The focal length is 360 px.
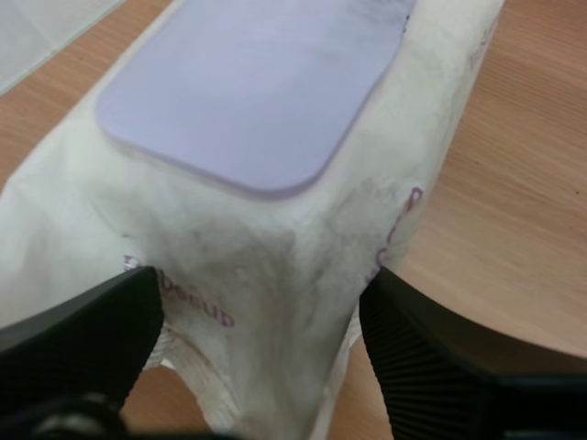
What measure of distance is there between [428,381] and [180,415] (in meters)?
0.10

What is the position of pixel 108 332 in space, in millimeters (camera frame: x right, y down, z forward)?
(-48, 29, 89)

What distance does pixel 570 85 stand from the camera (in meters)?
0.20

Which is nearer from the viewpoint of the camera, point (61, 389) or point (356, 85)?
point (61, 389)

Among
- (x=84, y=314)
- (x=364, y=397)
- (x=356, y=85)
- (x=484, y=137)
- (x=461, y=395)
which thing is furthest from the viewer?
(x=484, y=137)

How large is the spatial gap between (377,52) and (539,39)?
184 millimetres

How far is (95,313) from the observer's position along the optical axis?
0.08 meters

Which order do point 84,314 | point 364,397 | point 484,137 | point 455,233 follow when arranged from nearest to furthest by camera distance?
point 84,314 → point 364,397 → point 455,233 → point 484,137

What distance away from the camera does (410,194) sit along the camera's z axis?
9.8cm

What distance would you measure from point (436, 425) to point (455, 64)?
103mm

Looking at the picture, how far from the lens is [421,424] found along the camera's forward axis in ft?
0.24

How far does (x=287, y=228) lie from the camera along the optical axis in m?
0.09

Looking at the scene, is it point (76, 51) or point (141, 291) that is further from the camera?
point (76, 51)

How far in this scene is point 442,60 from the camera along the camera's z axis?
11.2cm

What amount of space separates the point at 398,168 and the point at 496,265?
9.3 cm

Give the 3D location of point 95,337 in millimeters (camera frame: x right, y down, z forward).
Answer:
(-48, 28, 84)

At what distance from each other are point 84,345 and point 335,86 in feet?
0.29

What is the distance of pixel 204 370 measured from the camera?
0.376ft

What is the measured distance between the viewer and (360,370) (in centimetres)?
13.9

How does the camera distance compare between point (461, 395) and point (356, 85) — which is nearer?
point (461, 395)

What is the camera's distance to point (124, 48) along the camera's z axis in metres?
0.21

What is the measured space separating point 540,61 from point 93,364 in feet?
0.87

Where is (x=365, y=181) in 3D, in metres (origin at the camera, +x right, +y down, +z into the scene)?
(0.017, -0.010, 0.094)
